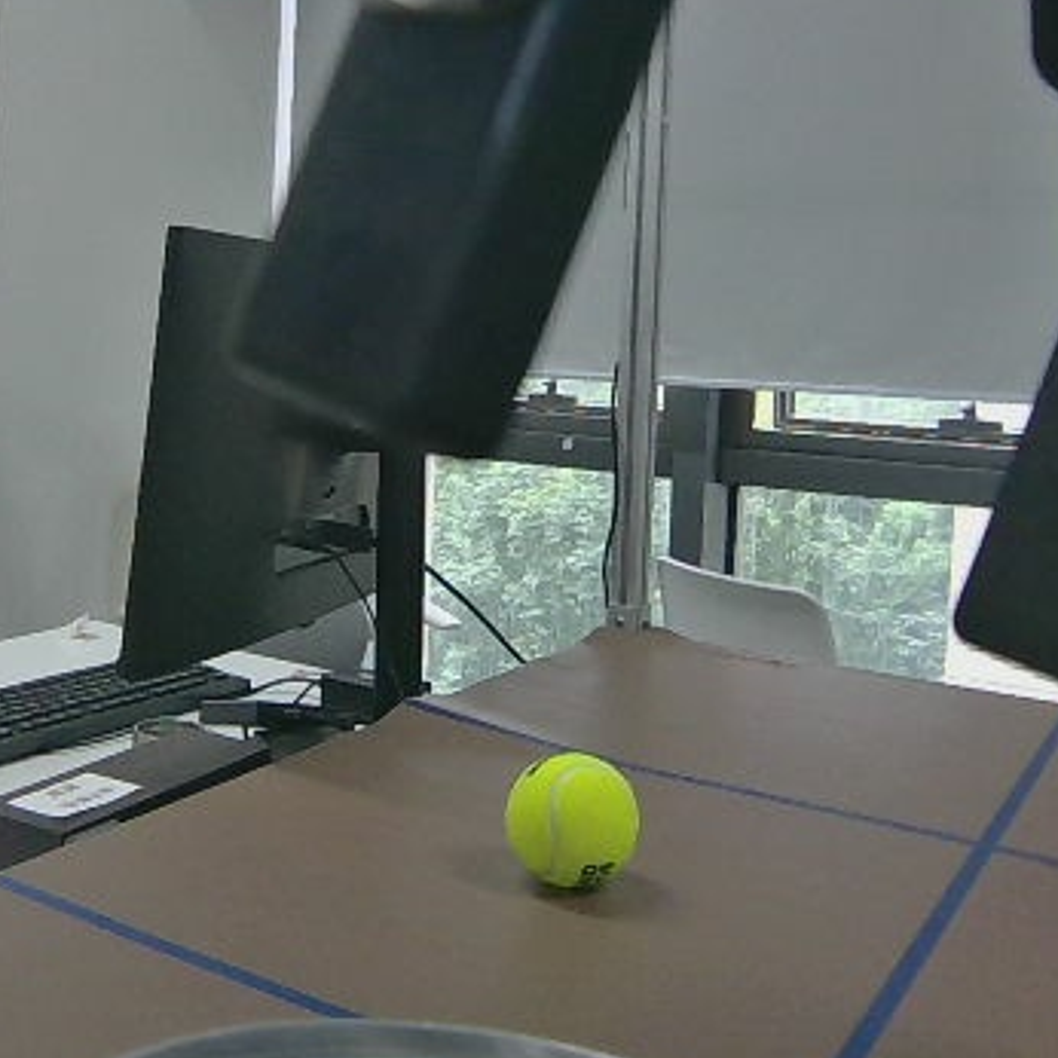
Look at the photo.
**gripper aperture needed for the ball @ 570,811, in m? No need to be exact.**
Around 0.07 m, I'd say.

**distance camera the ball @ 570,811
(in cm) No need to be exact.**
I'd say 72 cm.

